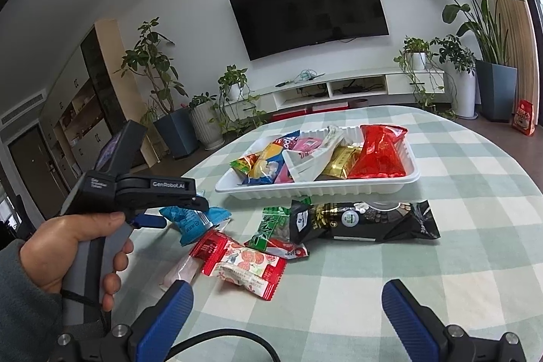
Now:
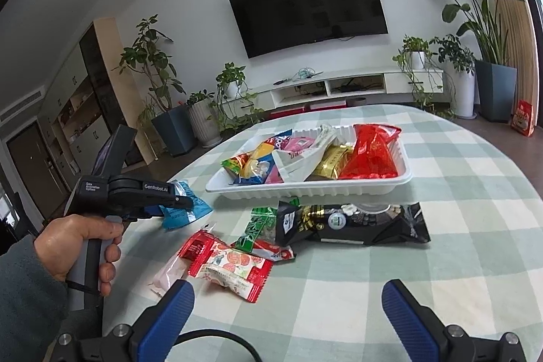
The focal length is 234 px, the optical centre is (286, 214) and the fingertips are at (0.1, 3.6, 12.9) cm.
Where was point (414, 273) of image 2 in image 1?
[424, 268]
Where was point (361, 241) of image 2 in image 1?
[373, 238]
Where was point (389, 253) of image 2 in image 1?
[400, 250]
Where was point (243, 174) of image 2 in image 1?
[252, 175]
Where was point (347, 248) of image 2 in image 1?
[359, 245]
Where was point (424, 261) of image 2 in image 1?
[434, 256]
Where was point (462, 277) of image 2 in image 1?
[471, 271]
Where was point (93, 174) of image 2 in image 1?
[98, 171]
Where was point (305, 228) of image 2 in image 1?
[318, 226]
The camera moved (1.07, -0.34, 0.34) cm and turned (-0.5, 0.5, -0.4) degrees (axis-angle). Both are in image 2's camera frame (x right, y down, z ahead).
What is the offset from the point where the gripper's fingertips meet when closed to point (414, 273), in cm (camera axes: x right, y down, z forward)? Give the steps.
Match in image 1: (424, 268)
Lens distortion: too large to triangulate
Depth by eye ~ 16.6 cm
Right of the camera ~ 10.4 cm
Down from the camera ~ 4.8 cm
From the fingertips = (right, down, depth) - fingertips = (10.4, 4.8, 16.6) - (0.1, 3.6, 12.9) = (10.3, 1.2, 3.7) cm
Is that point where the fingertips would close? no
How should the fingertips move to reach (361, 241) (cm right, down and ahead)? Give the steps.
Match in image 1: (373, 238)
Lens distortion: small
With the camera's turn undone = (373, 238) rotated by (0.5, -0.5, 0.4) degrees = (370, 236)
Parallax in x = 370 - 361 = 9 px, too small to triangulate
Depth by eye ~ 20.3 cm
Right of the camera ~ 6.8 cm
Down from the camera ~ 2.4 cm
From the fingertips = (right, down, depth) - fingertips = (6.8, 2.4, 20.3) - (0.1, 3.6, 12.9) = (6.7, -1.2, 7.4) cm
Is that point where the fingertips would close? no
